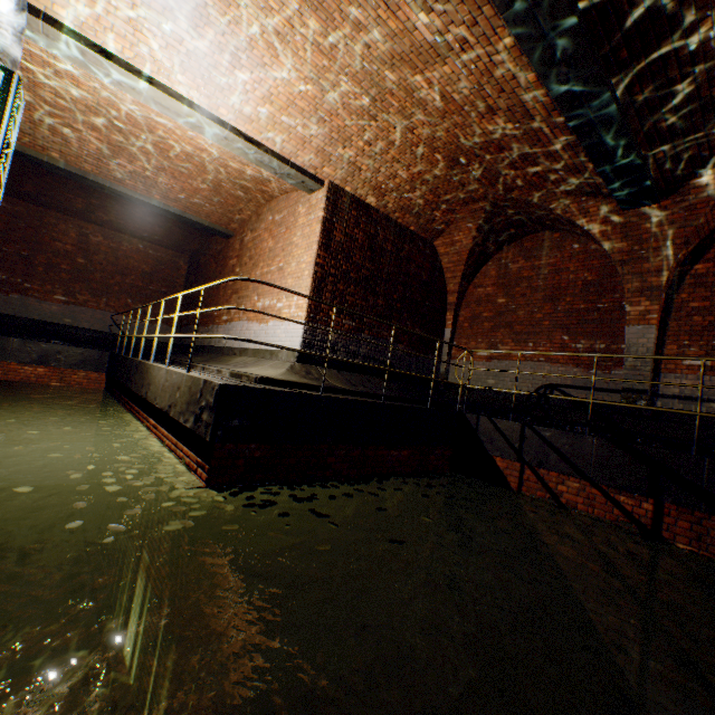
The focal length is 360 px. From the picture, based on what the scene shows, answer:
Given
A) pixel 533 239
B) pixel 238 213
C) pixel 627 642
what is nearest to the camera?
pixel 627 642

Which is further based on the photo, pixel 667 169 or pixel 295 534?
pixel 667 169

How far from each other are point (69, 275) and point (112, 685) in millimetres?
12776

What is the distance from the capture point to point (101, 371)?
37.8ft

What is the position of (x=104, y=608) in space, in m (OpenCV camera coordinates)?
(-4.35, 4.31, 6.14)

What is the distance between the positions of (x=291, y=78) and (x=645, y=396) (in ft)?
27.5

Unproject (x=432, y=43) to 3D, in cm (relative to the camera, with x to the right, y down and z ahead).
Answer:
(96, -400, 454)

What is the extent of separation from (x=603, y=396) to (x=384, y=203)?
252 inches

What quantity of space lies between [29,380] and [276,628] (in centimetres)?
1067

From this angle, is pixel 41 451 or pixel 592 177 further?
pixel 41 451

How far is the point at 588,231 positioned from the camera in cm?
747

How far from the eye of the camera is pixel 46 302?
12328 millimetres

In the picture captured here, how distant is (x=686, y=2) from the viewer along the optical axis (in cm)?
366

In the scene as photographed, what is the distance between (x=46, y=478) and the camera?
10828 mm

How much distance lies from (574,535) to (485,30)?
7003 mm

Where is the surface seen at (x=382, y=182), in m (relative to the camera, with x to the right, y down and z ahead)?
(0.54, -3.79, 7.75)

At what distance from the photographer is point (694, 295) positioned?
671 centimetres

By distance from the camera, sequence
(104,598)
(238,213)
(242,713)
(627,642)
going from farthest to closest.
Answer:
(238,213), (104,598), (627,642), (242,713)

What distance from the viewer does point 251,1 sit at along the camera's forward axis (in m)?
4.51

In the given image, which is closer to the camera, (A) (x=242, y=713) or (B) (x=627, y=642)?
(A) (x=242, y=713)

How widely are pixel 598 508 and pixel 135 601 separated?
23.3 ft

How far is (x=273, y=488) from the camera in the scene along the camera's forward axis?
4.65m

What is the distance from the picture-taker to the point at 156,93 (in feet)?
18.7
